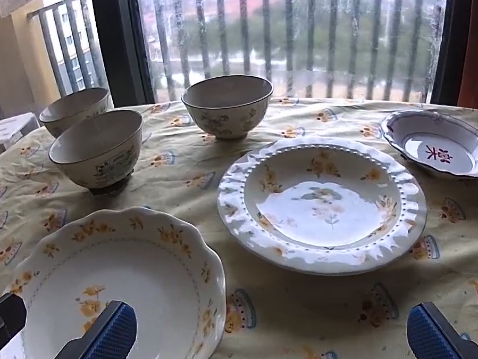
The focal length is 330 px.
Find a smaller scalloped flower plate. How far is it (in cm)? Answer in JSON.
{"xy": [316, 205], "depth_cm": 34.7}
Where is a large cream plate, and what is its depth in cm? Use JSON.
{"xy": [145, 258], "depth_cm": 29.1}
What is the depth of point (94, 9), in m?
0.55
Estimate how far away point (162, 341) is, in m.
0.23
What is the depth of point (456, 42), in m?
0.60
